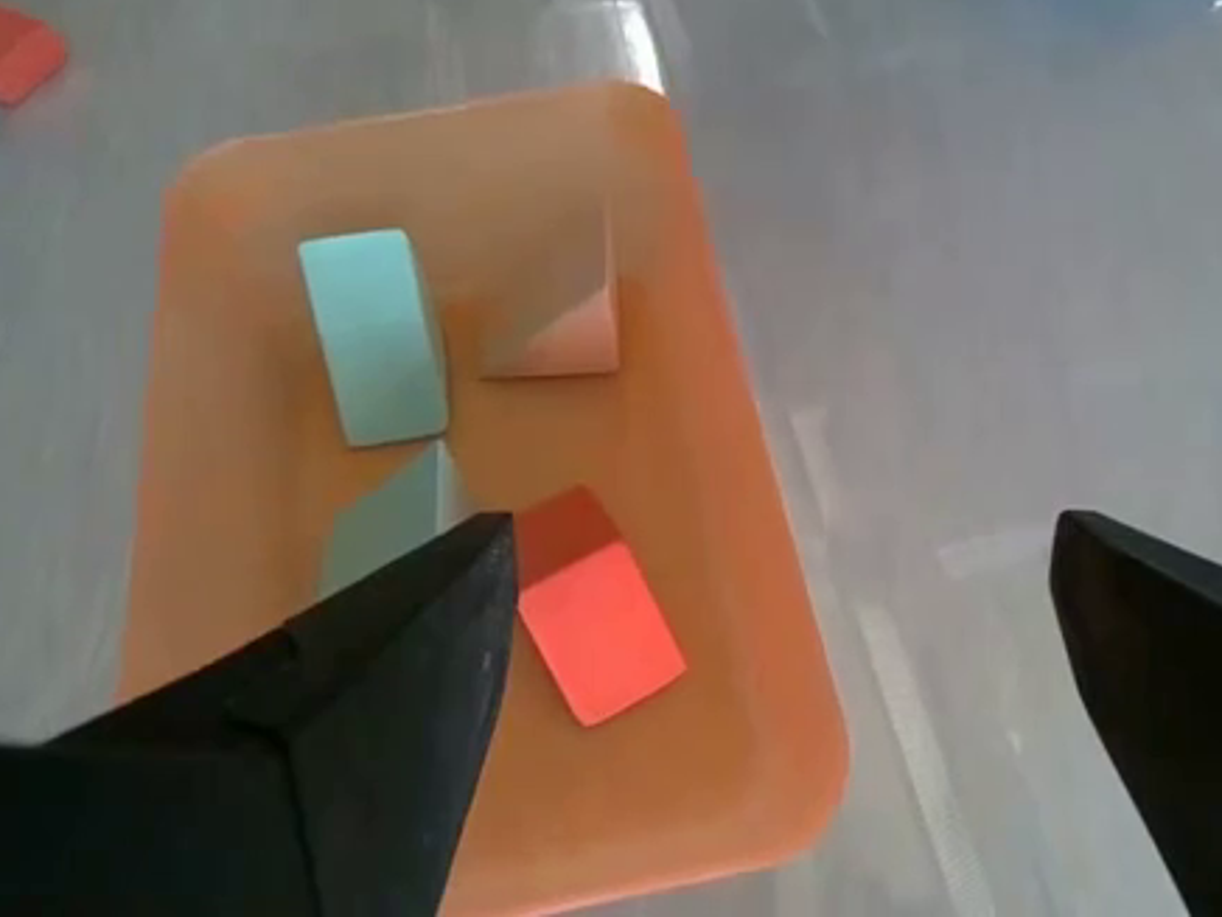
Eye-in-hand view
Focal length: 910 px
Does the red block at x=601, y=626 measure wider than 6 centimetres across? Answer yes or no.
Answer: no
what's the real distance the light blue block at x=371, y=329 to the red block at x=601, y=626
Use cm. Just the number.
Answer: 10.3
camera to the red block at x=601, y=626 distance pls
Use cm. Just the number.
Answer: 21.4
